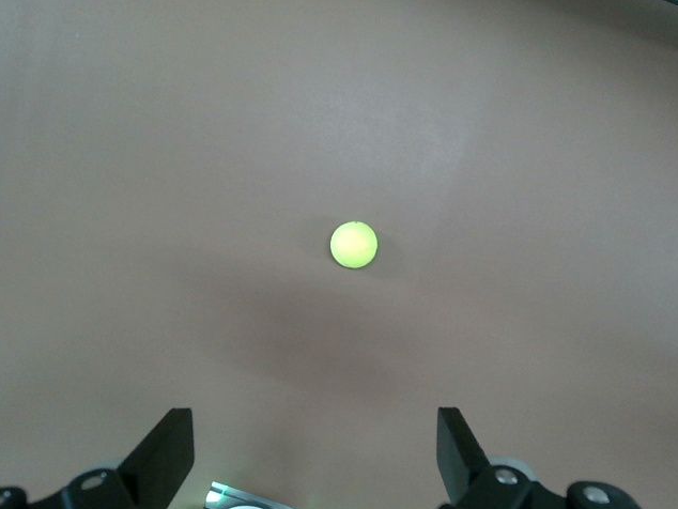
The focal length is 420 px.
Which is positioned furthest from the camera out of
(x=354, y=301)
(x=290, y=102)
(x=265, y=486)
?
(x=265, y=486)

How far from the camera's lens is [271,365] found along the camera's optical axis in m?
0.65

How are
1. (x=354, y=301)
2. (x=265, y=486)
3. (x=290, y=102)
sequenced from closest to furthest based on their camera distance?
(x=290, y=102) < (x=354, y=301) < (x=265, y=486)

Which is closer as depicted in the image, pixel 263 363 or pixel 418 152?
pixel 418 152

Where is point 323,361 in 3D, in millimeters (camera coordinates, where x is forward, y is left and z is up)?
(648, 24, -169)

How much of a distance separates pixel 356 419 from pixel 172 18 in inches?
25.72

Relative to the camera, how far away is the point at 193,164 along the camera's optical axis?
1.992 ft

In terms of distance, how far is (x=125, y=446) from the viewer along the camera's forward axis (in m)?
0.68

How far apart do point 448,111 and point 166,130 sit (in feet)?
1.33

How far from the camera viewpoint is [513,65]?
1.882 ft

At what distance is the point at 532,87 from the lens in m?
0.58

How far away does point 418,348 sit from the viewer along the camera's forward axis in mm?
640

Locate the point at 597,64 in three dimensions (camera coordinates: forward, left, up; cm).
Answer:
(57.0, -35.9, 26.4)

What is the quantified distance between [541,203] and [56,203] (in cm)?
72.1

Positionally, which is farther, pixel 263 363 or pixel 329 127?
pixel 263 363

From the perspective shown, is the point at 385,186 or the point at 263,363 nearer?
the point at 385,186

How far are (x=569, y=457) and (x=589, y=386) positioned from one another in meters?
0.12

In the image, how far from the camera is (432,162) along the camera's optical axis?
23.50 inches

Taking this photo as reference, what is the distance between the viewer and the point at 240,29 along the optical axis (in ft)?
1.89

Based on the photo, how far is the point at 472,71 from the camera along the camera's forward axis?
1.890ft

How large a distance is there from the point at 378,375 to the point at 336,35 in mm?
504

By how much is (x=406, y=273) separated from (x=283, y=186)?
0.732ft

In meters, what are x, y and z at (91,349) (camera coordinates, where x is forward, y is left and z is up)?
(0.655, 0.393, -0.151)
